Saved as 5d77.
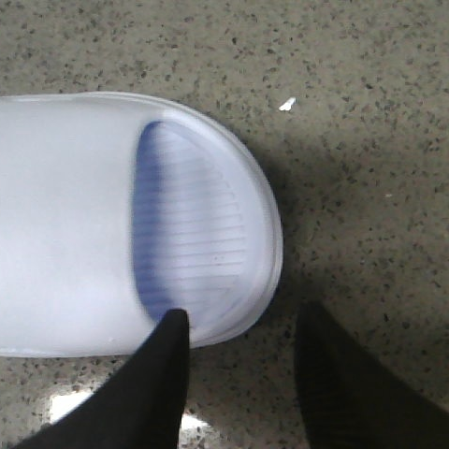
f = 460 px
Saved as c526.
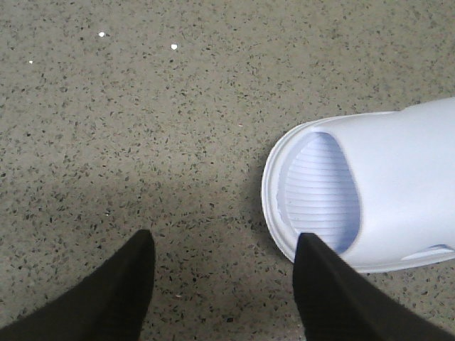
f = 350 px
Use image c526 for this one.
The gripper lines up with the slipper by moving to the right.
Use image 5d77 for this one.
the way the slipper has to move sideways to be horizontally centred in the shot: right.
